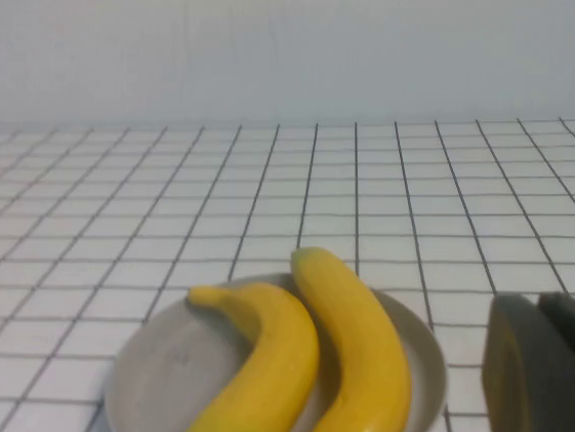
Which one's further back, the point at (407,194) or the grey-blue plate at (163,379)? The point at (407,194).
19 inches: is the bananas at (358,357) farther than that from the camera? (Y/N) N.
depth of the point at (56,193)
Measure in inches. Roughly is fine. 23 inches.
